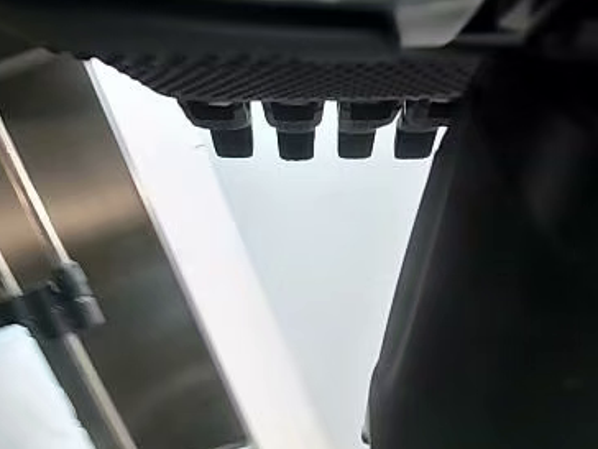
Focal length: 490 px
The depth of the spot at (59, 283) is 25 cm.
The depth of the spot at (414, 384) is 6 cm.
The depth of the spot at (0, 390) is 16 cm.
The depth of the spot at (377, 13) is 5 cm.
The depth of the spot at (319, 84) is 7 cm.
The depth of the spot at (467, 204) is 5 cm.
In this image, the depth of the spot at (521, 221) is roughly 5 cm.
From the spot at (319, 84) to the spot at (414, 384) it is 4 cm.
